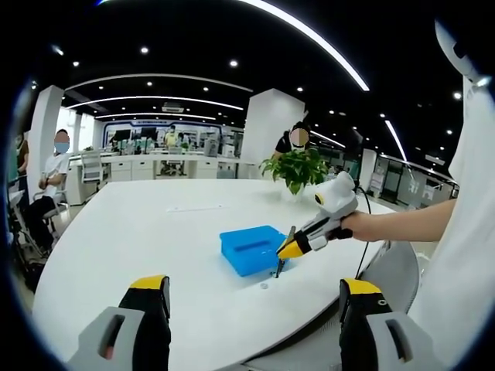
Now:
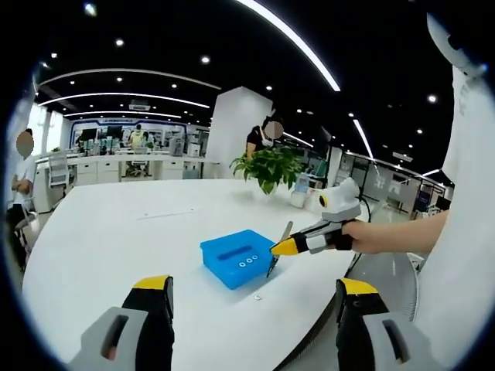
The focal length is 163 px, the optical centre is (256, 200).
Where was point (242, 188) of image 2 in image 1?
[271, 188]
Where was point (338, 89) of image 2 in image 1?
[367, 89]
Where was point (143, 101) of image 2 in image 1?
[176, 104]
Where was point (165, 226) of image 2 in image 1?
[192, 219]
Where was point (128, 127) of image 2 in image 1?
[162, 128]
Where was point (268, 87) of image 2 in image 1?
[299, 89]
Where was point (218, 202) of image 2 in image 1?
[246, 201]
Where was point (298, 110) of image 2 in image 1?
[331, 112]
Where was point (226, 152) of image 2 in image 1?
[260, 153]
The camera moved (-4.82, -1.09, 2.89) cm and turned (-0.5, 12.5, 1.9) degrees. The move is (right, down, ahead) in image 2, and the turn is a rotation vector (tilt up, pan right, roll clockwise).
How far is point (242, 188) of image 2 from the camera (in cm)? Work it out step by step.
Match in image 1: (271, 188)
Lens distortion: small
Without the rotation = (271, 188) rotated by (0.5, -12.5, -1.9) degrees = (235, 187)
Parallax in x = 235 - 242 = -7 px, too small to triangulate
Estimated depth ≈ 119.7 cm
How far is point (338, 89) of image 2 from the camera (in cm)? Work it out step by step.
Match in image 1: (367, 89)
Lens distortion: too large to triangulate
Estimated depth ≈ 193.2 cm
